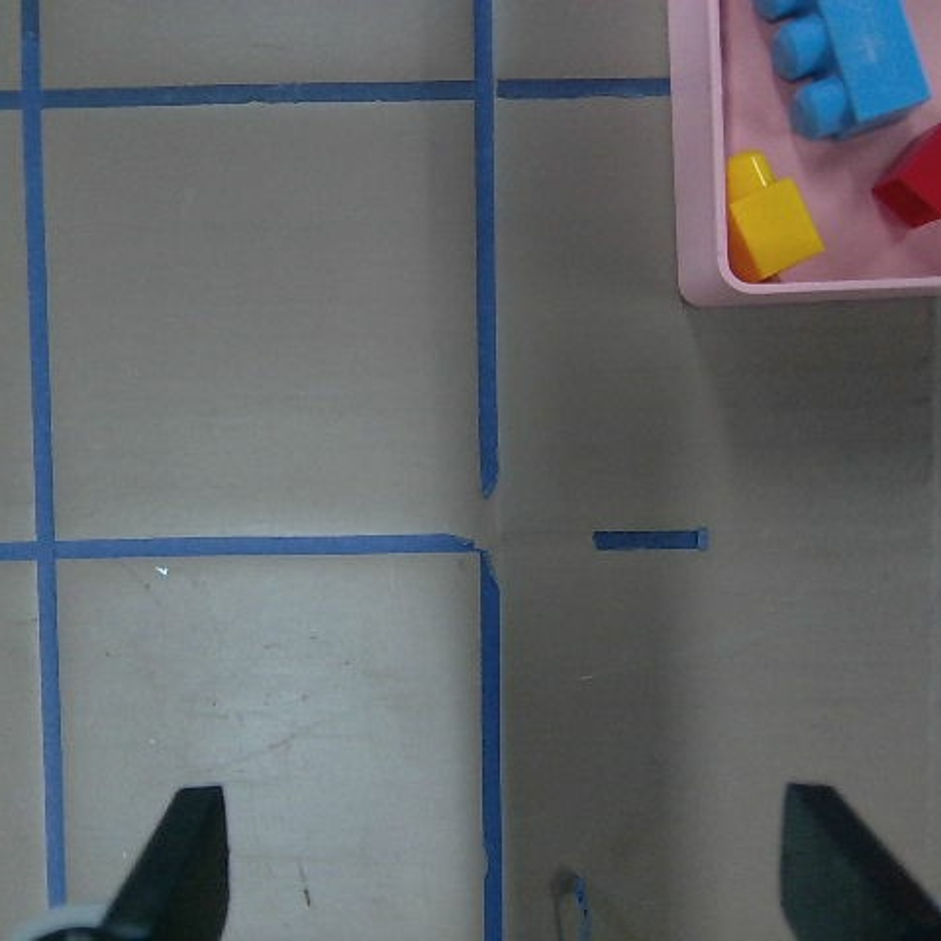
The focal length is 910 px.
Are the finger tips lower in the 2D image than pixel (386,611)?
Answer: Yes.
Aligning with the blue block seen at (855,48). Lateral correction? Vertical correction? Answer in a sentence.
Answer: Lining the jaws up with the blue block seen at (855,48) requires a translation of 7.4 inches to the right and 9.1 inches up.
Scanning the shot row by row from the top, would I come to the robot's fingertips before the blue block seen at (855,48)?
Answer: No.
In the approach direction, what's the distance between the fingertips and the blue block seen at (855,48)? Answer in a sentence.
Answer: Projected onto the approach axis, the distance from the fingertips to the blue block seen at (855,48) comes to 12.2 inches.
